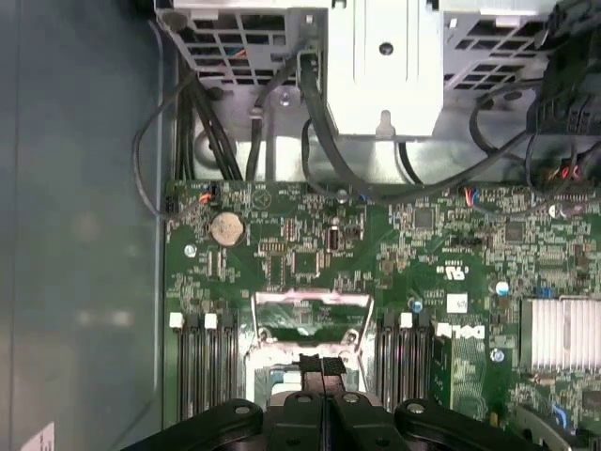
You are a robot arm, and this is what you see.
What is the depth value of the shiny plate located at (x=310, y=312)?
0.236 m
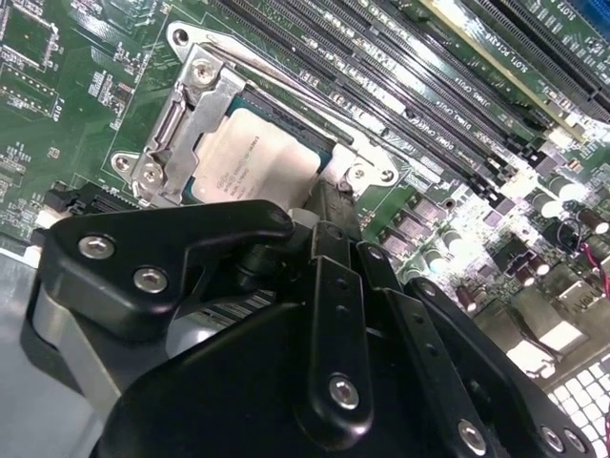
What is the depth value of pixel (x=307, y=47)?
0.134 m
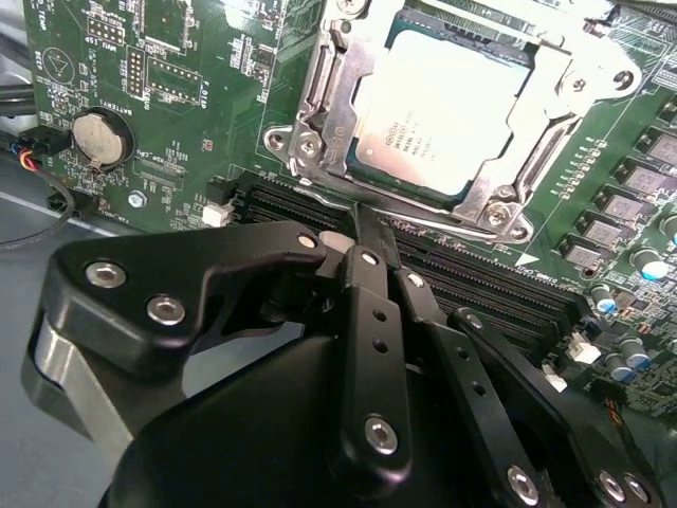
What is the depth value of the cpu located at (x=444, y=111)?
0.130 m
